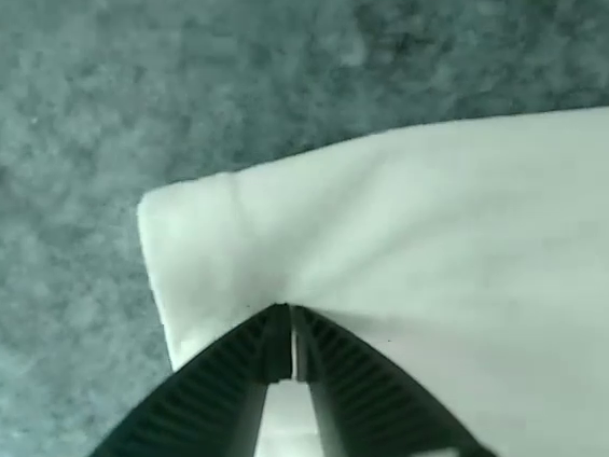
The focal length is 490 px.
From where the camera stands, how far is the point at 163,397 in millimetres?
95

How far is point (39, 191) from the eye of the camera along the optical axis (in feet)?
0.357

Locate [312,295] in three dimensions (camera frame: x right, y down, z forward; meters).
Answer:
(0.002, 0.016, 0.116)

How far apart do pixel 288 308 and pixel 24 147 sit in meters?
0.067

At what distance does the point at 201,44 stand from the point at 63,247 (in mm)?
56

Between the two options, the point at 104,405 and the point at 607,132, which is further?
the point at 104,405

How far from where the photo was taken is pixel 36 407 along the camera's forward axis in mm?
132

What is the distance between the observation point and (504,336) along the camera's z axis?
118 mm

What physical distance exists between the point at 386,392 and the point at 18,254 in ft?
0.290

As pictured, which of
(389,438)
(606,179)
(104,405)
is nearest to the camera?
(389,438)

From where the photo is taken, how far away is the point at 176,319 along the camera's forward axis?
0.399 ft

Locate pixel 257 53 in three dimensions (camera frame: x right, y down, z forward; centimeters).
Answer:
(-0.9, -3.5, 9.8)

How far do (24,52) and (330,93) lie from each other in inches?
2.40

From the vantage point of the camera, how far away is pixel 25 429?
135 mm

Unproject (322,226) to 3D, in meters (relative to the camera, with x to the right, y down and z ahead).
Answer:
(0.004, 0.000, 0.108)

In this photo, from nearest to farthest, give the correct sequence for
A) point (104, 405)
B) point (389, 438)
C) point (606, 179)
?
point (389, 438)
point (606, 179)
point (104, 405)

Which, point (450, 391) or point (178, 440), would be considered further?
point (450, 391)

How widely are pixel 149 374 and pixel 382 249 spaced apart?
0.228 ft

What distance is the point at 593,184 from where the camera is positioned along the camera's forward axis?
10.6 centimetres

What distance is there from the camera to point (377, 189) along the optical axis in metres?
0.105

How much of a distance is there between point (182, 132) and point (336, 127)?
0.033 metres

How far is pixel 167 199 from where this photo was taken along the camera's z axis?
110mm
